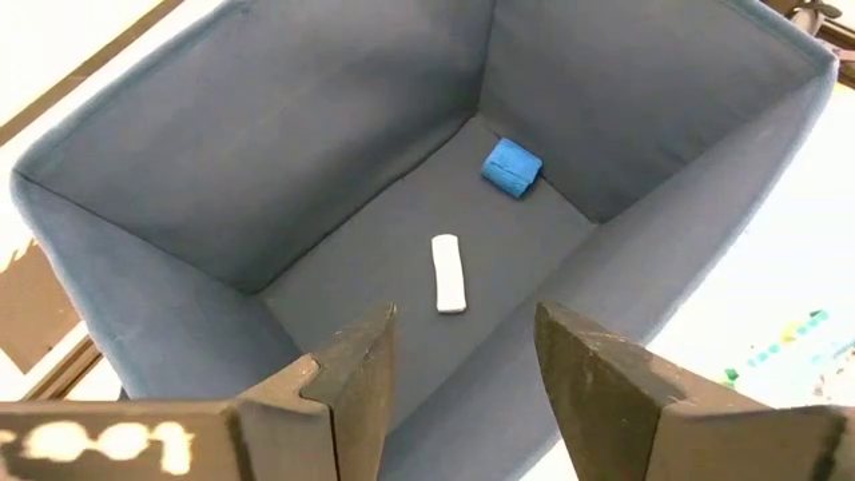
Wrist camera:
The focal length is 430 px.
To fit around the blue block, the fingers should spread 2.2 in.
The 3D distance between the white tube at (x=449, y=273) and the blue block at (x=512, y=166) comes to 5.3 in.
